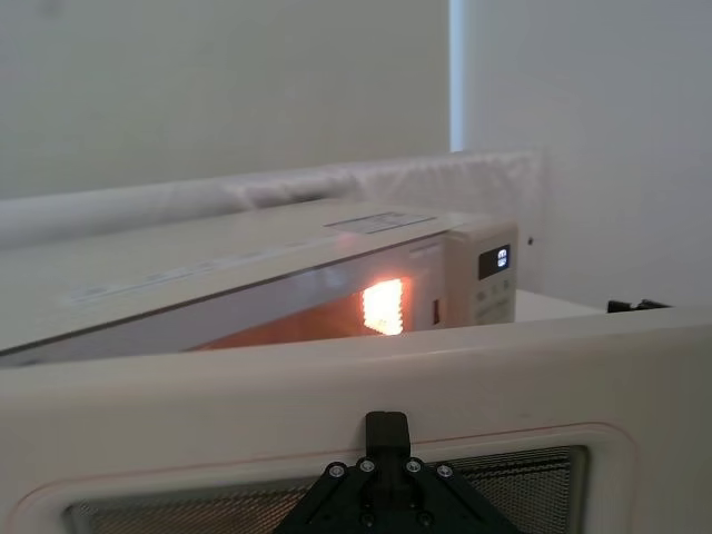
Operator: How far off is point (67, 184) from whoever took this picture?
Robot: Looks like 51.7 centimetres.
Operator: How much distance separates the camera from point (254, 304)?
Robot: The camera is 26.2 centimetres from point (254, 304).
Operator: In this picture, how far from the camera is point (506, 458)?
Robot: About 17.5 centimetres.
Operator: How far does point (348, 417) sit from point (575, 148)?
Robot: 90.6 centimetres
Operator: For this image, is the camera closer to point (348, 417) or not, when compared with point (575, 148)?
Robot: Yes.
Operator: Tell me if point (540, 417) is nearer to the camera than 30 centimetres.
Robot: Yes.
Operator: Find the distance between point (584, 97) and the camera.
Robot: Point (584, 97) sits about 86.1 centimetres away.
